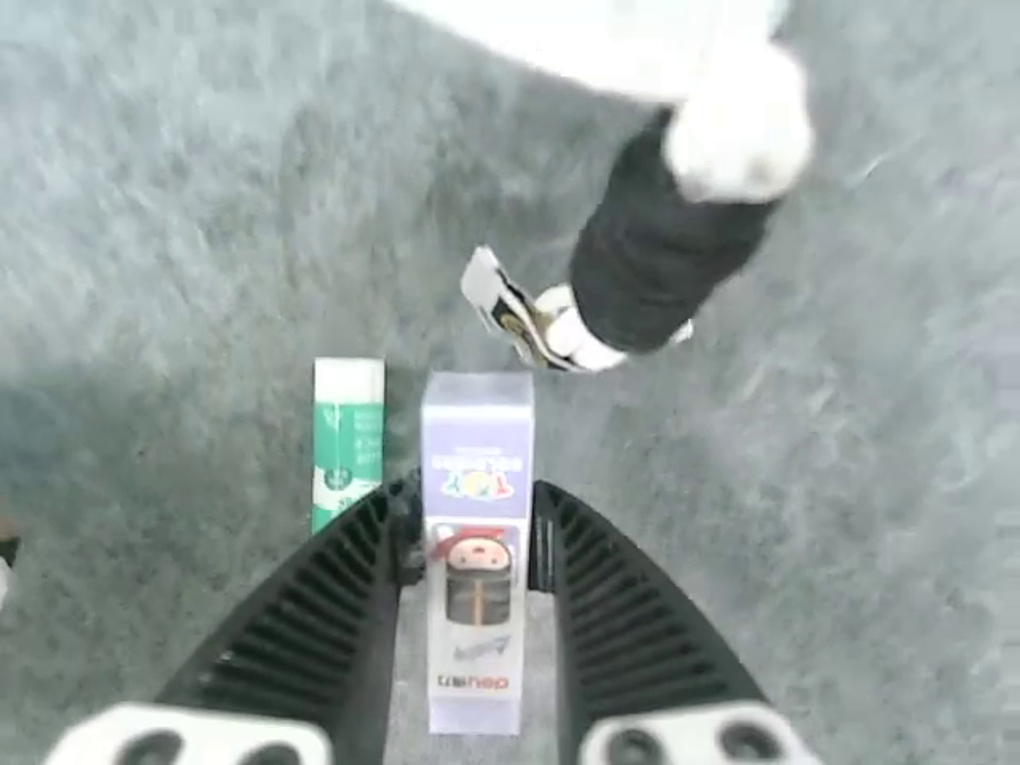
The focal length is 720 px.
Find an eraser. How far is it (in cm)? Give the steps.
Pixel: (348, 397)
Opposite edges: (312, 445), (381, 447)
Span in pixels = √((381 − 312)² + (447 − 445)²) = 69 px
Real span ≈ 1.9 cm
Depth = focal length × real span / span in pixels = 720 × 1.9 / 69 = 19.8 cm
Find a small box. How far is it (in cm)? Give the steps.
Pixel: (475, 415)
Opposite edges: (427, 553), (528, 553)
Span in pixels = 528 − 427 = 101 px
Real span ≈ 1.7 cm
Depth = focal length × real span / span in pixels = 720 × 1.7 / 101 = 12.1 cm
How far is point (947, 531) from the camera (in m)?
0.231
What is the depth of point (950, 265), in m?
0.234
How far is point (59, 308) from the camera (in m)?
0.210
